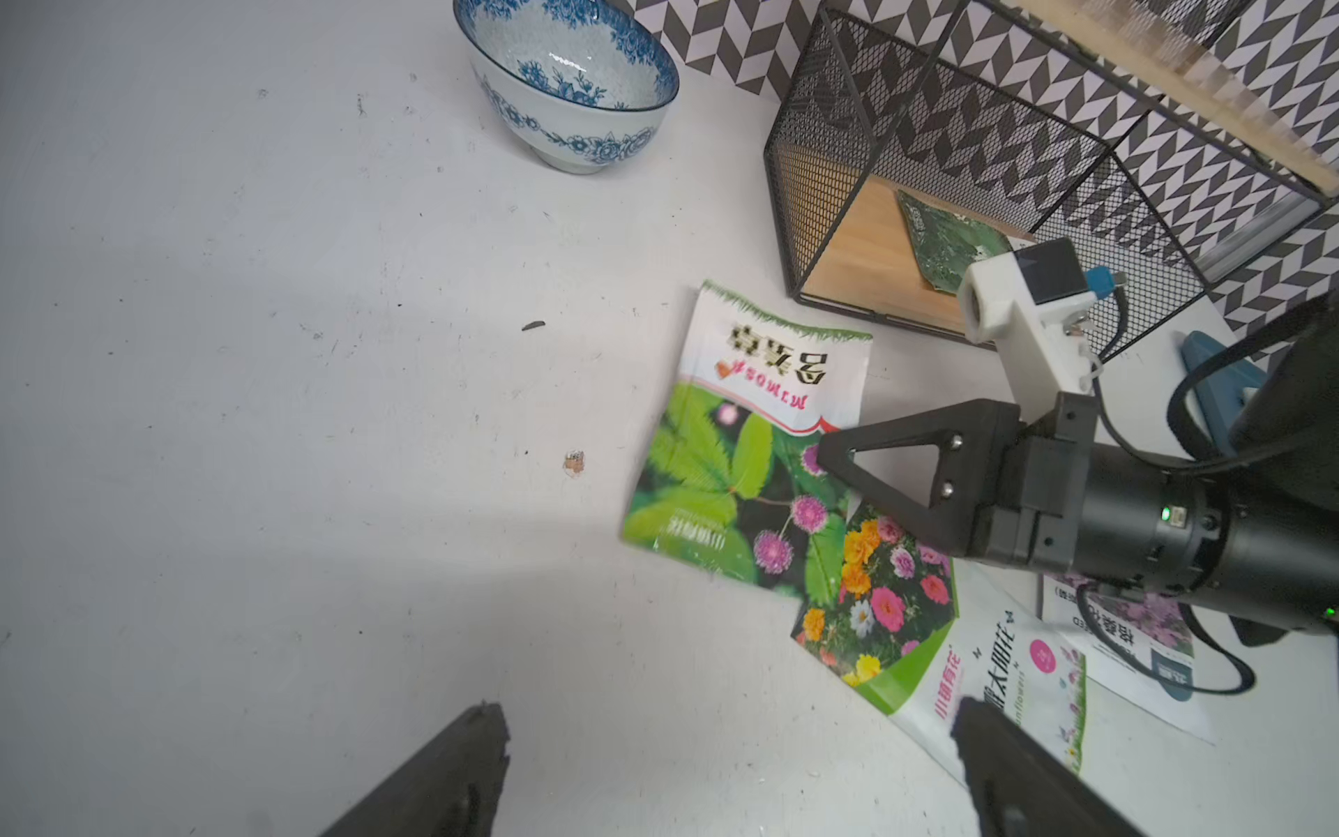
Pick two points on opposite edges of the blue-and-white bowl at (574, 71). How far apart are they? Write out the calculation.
True span ~ 11.3 cm
Edges: (482, 86), (678, 86)
Span in the image = 678 - 482 = 196 px
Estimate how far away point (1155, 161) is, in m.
0.54
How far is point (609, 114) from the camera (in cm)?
24.4
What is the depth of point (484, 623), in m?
0.17
